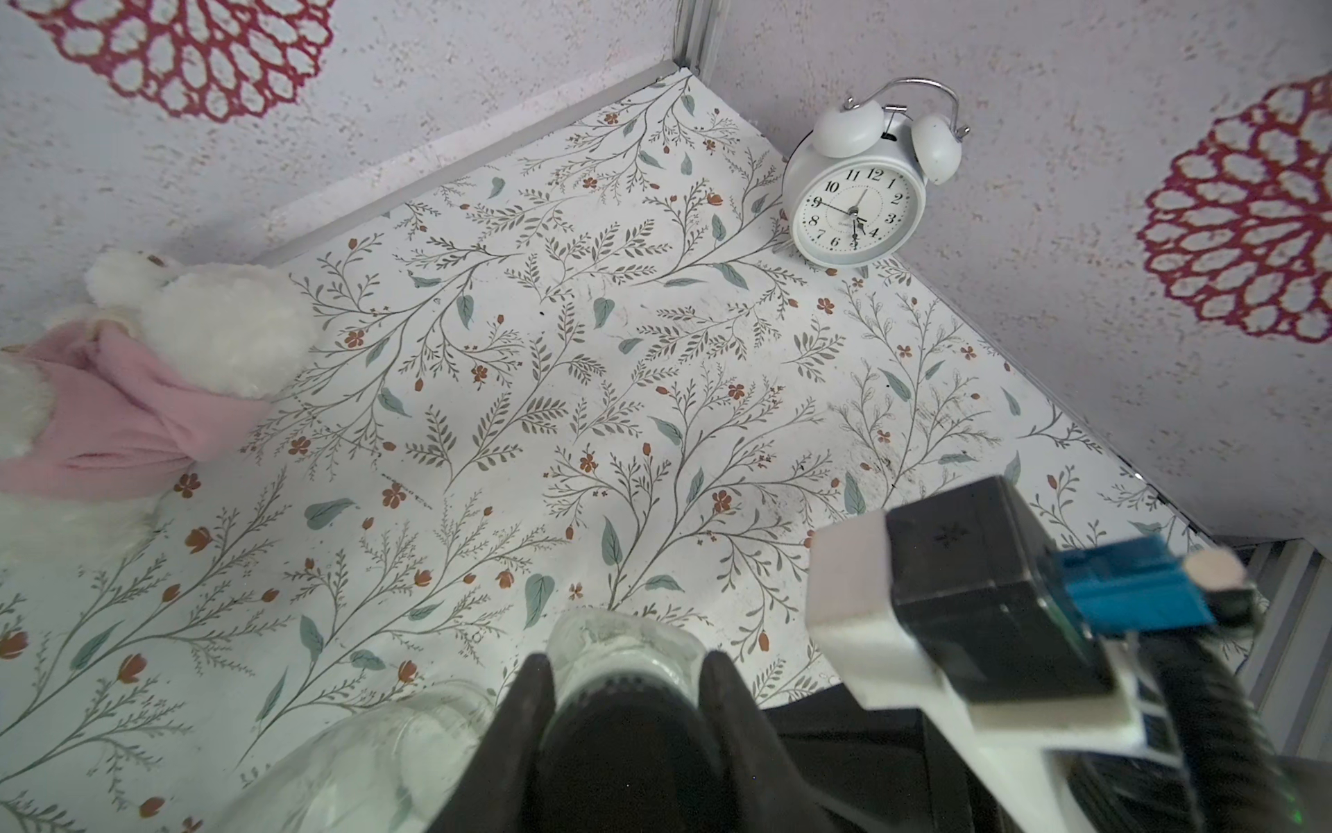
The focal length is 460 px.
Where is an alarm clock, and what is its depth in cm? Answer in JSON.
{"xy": [862, 166], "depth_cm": 34.9}
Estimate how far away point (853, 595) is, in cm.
9.5
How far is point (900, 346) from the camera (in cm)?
41.0
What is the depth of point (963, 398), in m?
0.396
